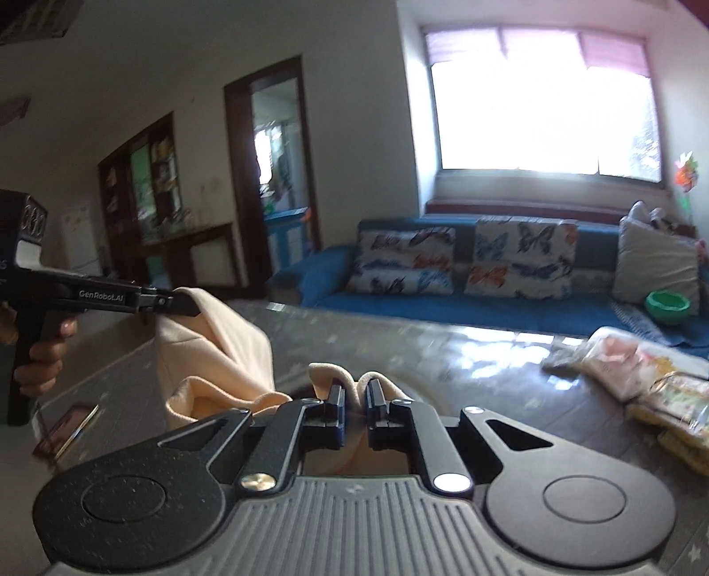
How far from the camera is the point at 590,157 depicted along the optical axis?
76.89 inches

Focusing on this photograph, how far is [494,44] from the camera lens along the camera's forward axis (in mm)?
1899

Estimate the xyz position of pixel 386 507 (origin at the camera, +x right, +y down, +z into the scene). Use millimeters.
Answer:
(6, 35, 49)

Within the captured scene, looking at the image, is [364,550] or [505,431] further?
[505,431]

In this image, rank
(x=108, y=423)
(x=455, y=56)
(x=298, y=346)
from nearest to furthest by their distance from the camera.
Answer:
(x=108, y=423) < (x=298, y=346) < (x=455, y=56)

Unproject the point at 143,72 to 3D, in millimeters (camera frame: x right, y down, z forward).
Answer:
(-2541, -2836, 2599)

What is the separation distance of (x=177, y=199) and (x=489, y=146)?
10.548ft

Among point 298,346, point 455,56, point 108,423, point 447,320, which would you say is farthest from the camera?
point 455,56

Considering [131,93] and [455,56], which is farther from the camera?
[131,93]

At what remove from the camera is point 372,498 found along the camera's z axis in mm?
52

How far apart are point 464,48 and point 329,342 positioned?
281.2 centimetres

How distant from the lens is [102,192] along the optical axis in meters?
3.682

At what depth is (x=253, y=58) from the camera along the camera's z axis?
6.965 ft

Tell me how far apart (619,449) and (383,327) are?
1.660 ft

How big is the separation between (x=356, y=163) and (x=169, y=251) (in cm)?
172.5

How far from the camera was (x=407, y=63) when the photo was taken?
1.745 meters

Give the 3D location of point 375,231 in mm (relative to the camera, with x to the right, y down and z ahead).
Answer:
(139, -478, 2055)

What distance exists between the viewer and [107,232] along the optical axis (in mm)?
3909

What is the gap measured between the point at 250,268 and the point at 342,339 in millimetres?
2499

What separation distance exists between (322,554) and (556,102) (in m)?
3.012

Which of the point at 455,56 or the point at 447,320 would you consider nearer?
the point at 447,320

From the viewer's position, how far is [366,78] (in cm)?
185.4

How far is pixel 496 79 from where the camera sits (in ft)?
6.714
